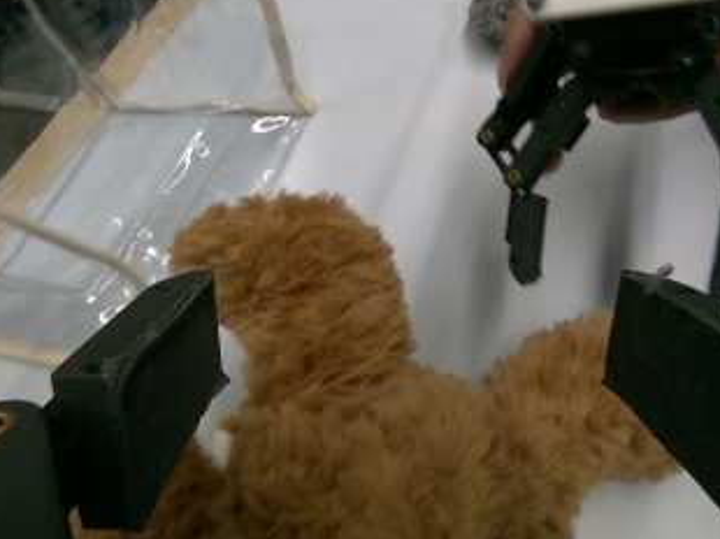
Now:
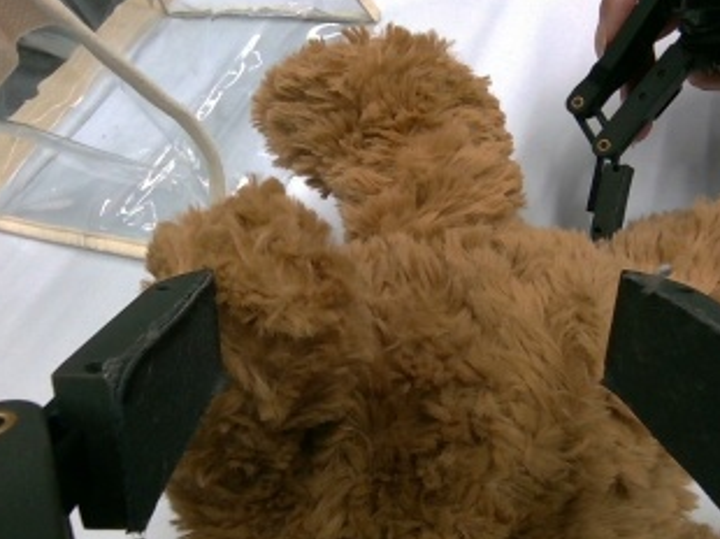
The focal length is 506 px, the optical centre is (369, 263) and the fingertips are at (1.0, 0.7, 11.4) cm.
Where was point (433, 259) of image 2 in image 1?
[308, 442]
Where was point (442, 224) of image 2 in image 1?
[324, 393]
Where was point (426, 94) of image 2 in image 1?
[315, 258]
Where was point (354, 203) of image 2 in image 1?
[254, 364]
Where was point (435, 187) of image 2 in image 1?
[320, 356]
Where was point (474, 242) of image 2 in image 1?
[351, 415]
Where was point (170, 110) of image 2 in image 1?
[91, 254]
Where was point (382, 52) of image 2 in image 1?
[273, 222]
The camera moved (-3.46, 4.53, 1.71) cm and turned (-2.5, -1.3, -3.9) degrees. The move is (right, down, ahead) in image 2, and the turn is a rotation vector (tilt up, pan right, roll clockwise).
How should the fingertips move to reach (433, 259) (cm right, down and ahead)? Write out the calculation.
In image 1: (308, 442)
Lens distortion: small
Corrected for the turn = (308, 442) rotated by (2.5, 1.3, 3.9) degrees = (309, 413)
Shift in y = 413 − 259 = 154 px
Pixels from centre = 413 − 263 = 150 px
Depth = (focal length × move down − pixels from centre × move ahead) / shift = (506 × 4.53 − 150 × 1.71) / 154 = (2292.18 − 256.5) / 154 = 2035.68 / 154 = 13.2 cm
Right of the camera = (x − centre x) × depth / focal length = (433 − 369) × 13.2 / 506 = 1.7 cm
Down from the camera = (y − centre y) × depth / focal length = (259 − 263) × 13.2 / 506 = -0.1 cm
From the fingertips = (right, down, depth) − fingertips = (1.7, -0.1, 13.2) − (1.0, 0.7, 11.4) = (0.7, -0.8, 1.8) cm
Between the fingers? no
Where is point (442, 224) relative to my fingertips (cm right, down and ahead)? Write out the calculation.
In image 1: (324, 393)
Lens distortion: small
Corrected for the turn = (324, 393) rotated by (2.5, 1.3, 3.9) degrees = (328, 367)
Shift in y = 367 − 224 = 143 px
Pixels from centre = 367 − 263 = 104 px
Depth = (focal length × move down − pixels from centre × move ahead) / shift = (506 × 4.53 − 104 × 1.71) / 143 = (2292.18 − 177.84) / 143 = 2114.34 / 143 = 14.8 cm
Right of the camera = (x − centre x) × depth / focal length = (442 − 369) × 14.8 / 506 = 2.1 cm
Down from the camera = (y − centre y) × depth / focal length = (224 − 263) × 14.8 / 506 = -1.1 cm
From the fingertips = (right, down, depth) − fingertips = (2.1, -1.1, 14.8) − (1.0, 0.7, 11.4) = (1.1, -1.8, 3.4) cm
Between the fingers? no
